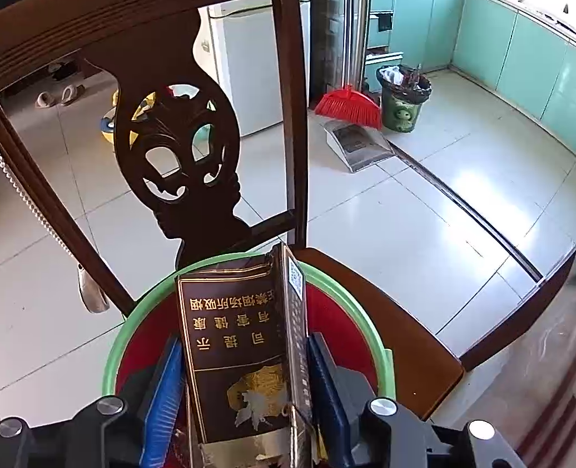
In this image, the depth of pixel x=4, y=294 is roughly 1.021m.
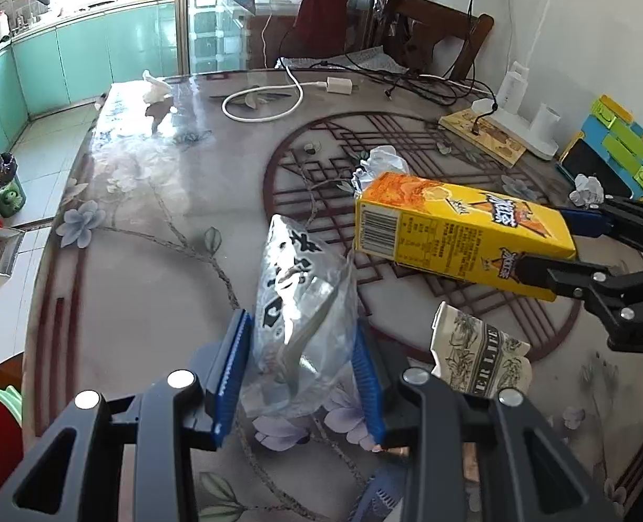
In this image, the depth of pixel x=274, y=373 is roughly 0.097m.
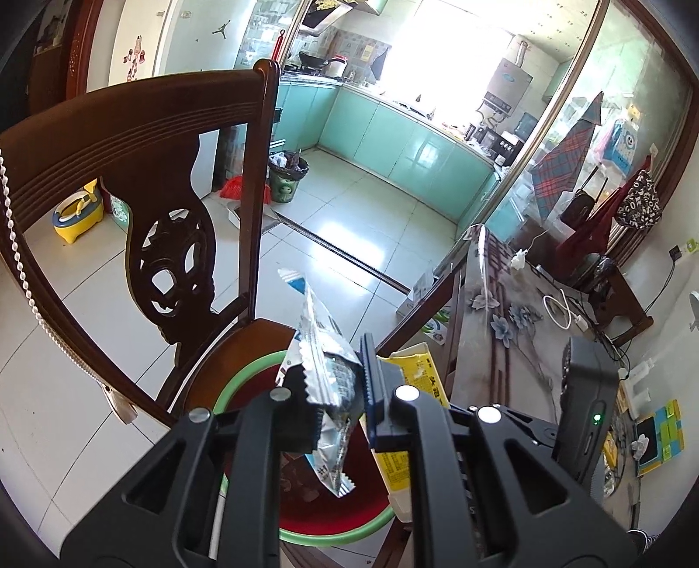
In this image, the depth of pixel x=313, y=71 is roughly 1.937m.
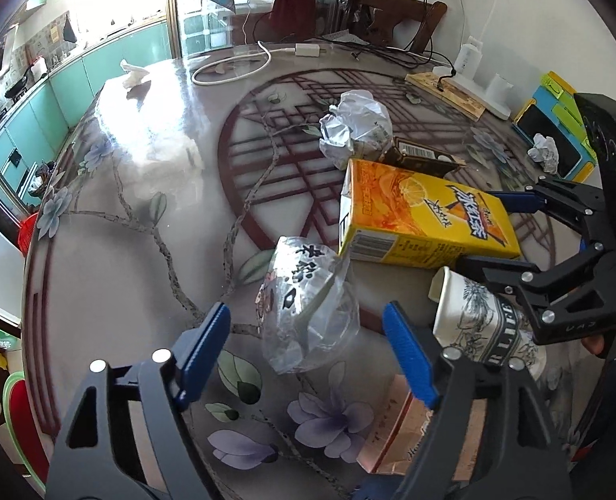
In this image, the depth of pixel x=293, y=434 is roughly 0.103m.
